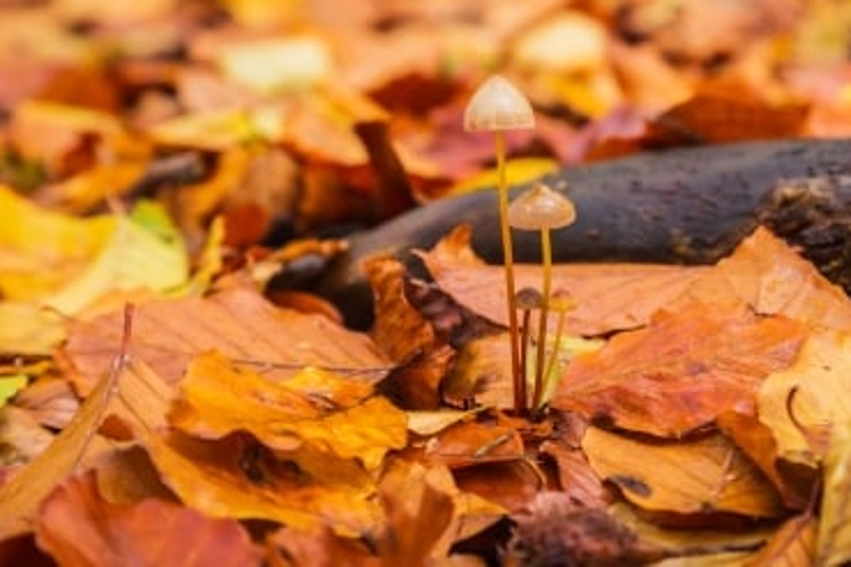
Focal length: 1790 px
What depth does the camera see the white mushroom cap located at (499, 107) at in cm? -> Maybe 38.7 cm.
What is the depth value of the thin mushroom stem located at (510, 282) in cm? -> Roughly 41.4 cm.
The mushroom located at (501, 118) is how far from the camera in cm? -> The depth is 38.7 cm.
